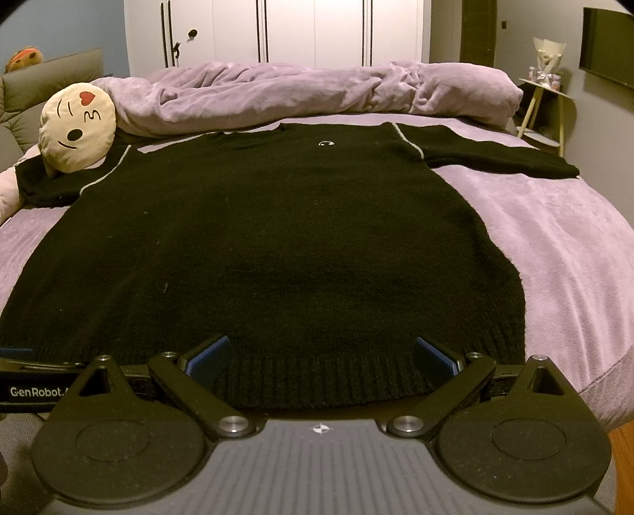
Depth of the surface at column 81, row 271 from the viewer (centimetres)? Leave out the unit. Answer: 24.8
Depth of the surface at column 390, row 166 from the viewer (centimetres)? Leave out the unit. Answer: 39.1
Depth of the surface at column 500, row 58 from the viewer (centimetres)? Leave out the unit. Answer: 202.7
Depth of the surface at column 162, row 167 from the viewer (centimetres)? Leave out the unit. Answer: 45.8
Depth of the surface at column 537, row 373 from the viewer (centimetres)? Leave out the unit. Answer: 7.1
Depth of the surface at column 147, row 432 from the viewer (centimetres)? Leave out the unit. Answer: 4.7
